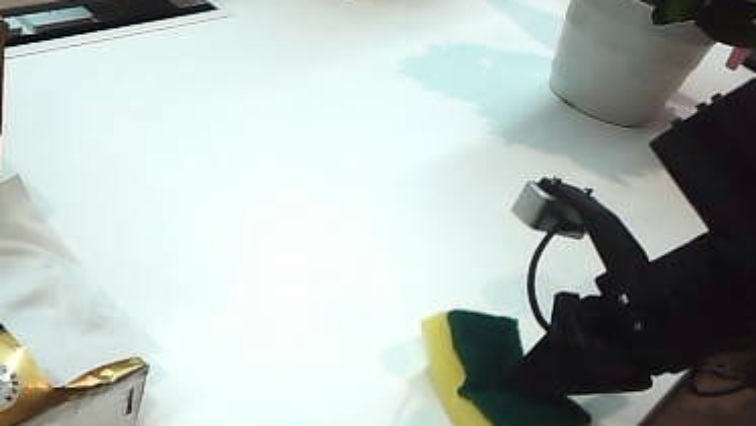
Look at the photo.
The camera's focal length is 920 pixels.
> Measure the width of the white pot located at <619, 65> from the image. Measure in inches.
5 inches
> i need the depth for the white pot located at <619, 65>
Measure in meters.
0.93 meters
